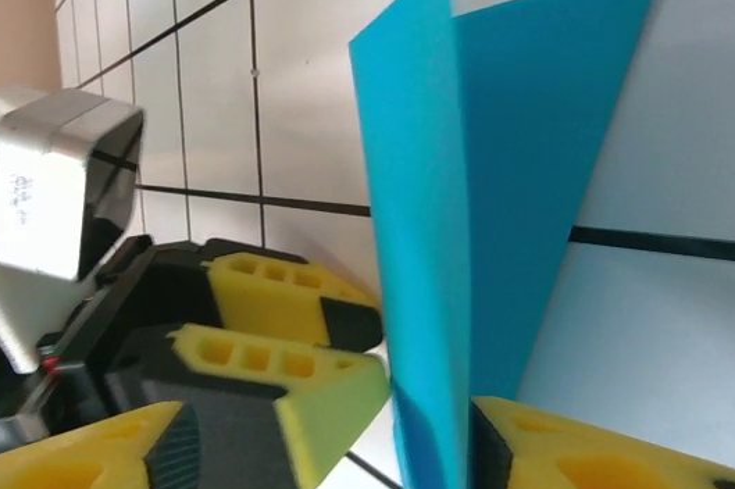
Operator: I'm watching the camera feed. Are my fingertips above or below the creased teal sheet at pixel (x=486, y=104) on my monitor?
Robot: Below
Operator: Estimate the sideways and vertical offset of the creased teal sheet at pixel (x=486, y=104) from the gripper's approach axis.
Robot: Right 4.2 cm, up 3.7 cm
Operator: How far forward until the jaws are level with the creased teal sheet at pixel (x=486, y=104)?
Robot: About 7.2 cm
